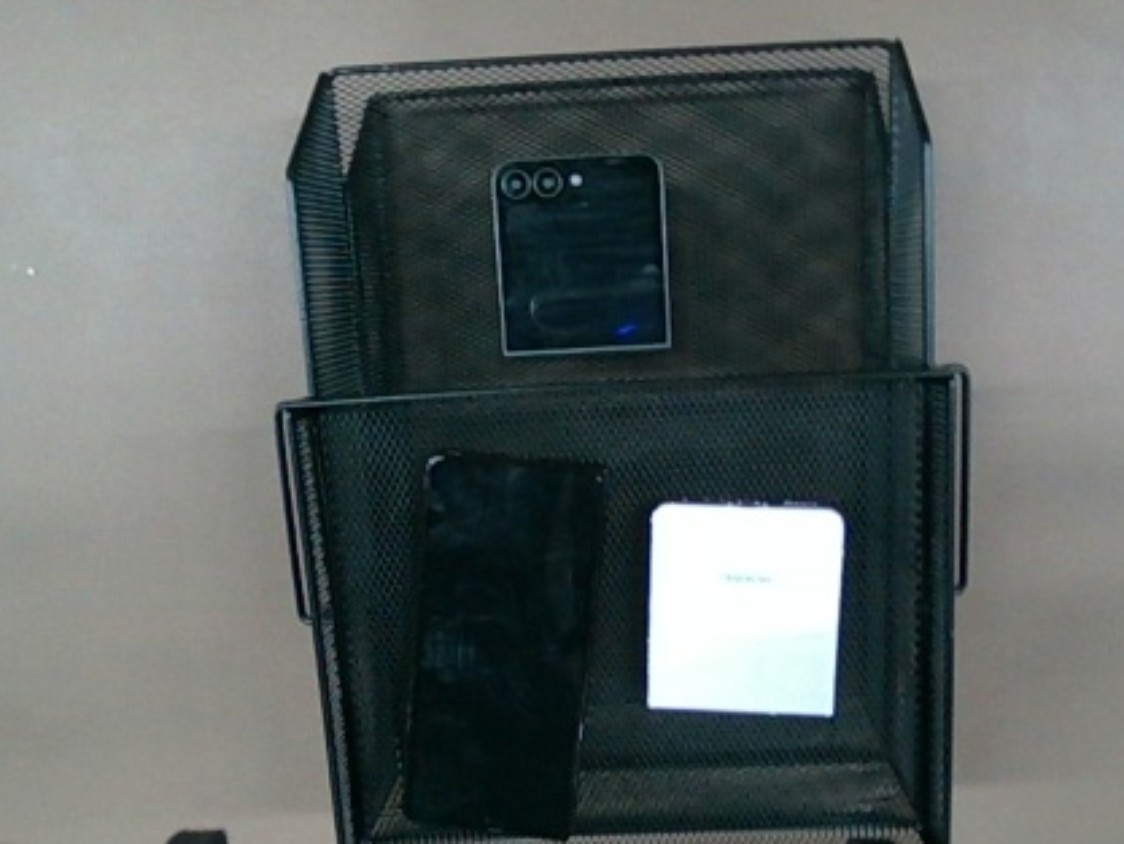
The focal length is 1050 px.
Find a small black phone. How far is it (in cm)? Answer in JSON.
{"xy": [583, 252], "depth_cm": 44.1}
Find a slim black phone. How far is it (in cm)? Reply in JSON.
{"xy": [510, 521], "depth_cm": 41.0}
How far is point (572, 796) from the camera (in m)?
0.428
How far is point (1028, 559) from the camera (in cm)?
54.2
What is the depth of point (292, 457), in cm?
39.9
